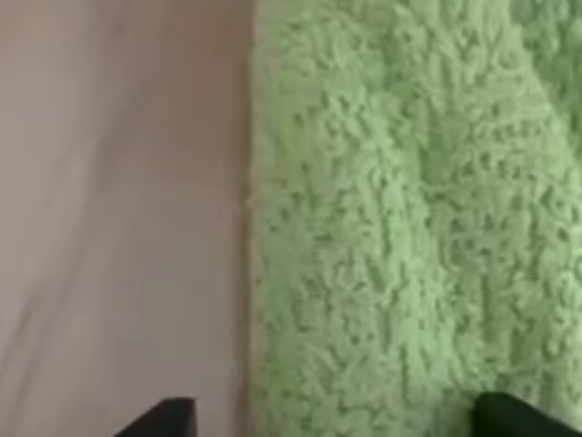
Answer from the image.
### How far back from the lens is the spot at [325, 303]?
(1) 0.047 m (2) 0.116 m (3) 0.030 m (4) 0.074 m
(2)

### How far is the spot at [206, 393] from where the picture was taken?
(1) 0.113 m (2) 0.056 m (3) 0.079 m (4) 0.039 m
(1)

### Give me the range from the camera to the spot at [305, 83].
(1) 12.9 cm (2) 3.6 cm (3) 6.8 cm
(1)

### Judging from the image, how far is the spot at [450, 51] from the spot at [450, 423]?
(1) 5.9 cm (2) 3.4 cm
(1)

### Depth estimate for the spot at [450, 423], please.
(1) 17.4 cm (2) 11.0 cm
(2)

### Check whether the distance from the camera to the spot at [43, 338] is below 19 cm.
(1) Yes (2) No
(1)

